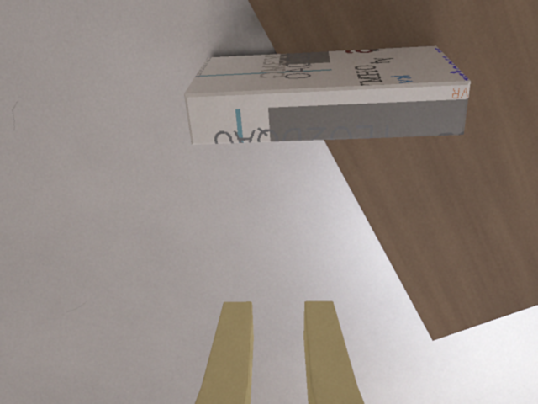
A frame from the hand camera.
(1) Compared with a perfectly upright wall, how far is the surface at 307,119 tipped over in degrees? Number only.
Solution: 90
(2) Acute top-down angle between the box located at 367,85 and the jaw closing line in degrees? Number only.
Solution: 3
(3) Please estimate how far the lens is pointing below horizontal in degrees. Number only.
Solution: 61
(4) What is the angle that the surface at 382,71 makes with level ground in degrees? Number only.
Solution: 90
